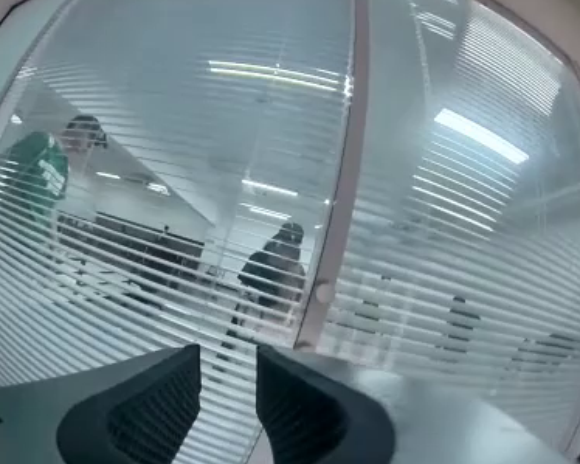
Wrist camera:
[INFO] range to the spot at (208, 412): 28.7 cm
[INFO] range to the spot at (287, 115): 38.0 cm
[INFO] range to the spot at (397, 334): 34.4 cm
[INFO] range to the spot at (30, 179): 31.8 cm
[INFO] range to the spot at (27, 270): 29.0 cm
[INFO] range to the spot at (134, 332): 30.7 cm
